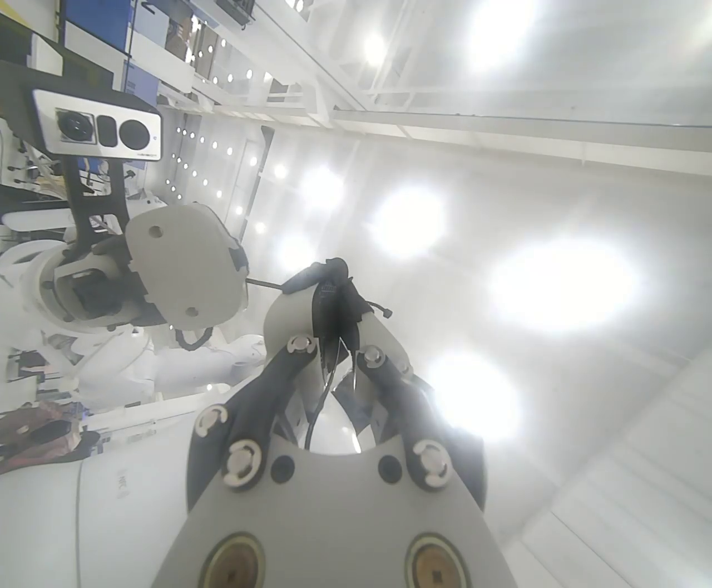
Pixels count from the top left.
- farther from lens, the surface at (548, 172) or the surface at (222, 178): The surface at (222, 178)
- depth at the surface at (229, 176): 6.5 metres
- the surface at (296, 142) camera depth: 5.7 metres
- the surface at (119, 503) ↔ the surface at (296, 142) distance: 6.6 metres
